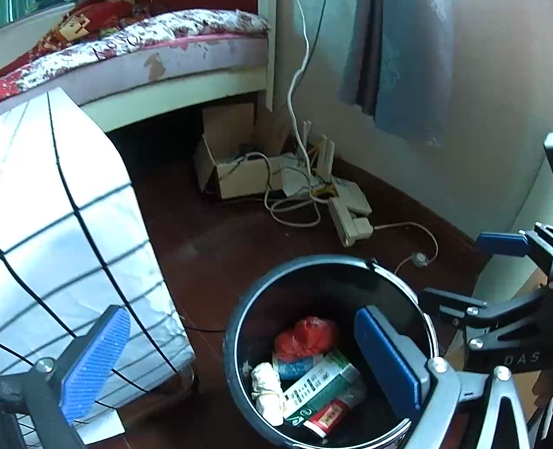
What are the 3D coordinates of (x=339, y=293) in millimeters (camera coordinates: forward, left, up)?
(359, -88, -95)

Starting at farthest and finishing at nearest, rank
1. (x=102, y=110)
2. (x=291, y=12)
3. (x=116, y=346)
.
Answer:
(x=291, y=12)
(x=102, y=110)
(x=116, y=346)

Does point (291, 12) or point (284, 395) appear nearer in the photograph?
point (284, 395)

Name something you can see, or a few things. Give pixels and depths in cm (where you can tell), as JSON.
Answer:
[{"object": "cardboard box", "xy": [234, 151]}, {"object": "black round bin", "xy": [243, 323], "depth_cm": 25.9}, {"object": "white checked cloth", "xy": [27, 248], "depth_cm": 8.3}, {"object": "green-and-white carton", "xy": [318, 389], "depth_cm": 33.3}, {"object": "bed", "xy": [168, 50], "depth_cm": 56.5}, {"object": "red plastic bag", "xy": [305, 338], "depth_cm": 36.5}]

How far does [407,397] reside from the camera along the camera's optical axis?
0.217 feet

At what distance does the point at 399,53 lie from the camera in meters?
0.432

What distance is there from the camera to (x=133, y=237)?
5.08 inches

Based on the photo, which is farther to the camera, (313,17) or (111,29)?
(111,29)

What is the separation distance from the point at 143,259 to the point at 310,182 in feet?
2.348

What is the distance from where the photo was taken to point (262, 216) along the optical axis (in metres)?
0.745

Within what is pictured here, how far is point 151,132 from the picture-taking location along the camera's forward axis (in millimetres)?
907

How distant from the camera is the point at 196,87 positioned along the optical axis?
70.5cm

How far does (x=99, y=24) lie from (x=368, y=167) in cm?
136.5

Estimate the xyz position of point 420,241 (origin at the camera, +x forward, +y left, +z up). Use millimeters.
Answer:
(708, -424, -47)

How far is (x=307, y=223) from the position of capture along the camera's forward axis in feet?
2.405

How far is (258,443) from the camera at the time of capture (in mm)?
330

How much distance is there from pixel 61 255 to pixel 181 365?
215 mm

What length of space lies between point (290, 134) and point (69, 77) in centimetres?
78.1
